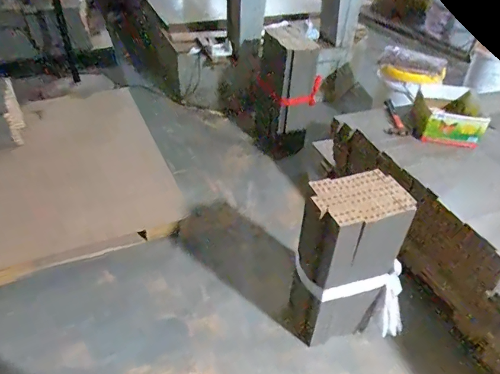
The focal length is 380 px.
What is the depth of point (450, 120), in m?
1.300
